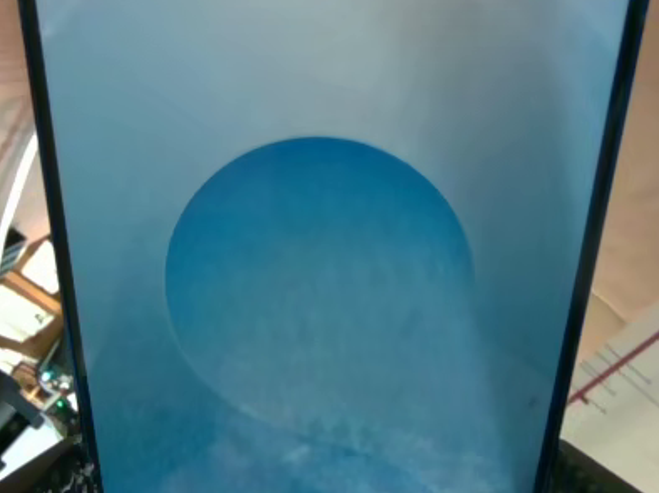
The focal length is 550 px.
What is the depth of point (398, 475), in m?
0.087
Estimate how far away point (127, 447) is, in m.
0.085
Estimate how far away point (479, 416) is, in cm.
8.3
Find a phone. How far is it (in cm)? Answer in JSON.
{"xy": [332, 136], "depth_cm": 7.0}
